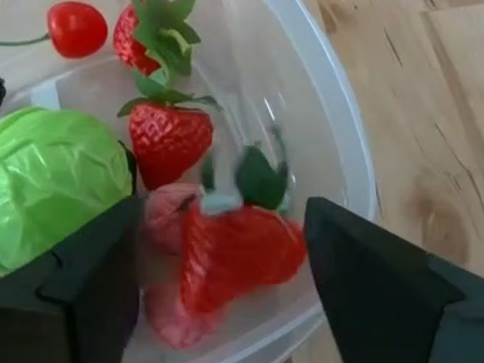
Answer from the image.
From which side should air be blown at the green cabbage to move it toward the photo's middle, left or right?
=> Left
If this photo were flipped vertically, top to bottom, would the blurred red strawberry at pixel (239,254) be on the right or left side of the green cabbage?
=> Right
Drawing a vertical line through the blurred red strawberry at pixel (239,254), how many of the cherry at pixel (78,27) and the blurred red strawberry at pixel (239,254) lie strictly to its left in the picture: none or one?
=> One
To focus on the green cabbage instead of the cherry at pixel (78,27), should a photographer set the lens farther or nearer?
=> Nearer
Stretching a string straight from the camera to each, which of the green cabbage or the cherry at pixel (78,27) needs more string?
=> The cherry
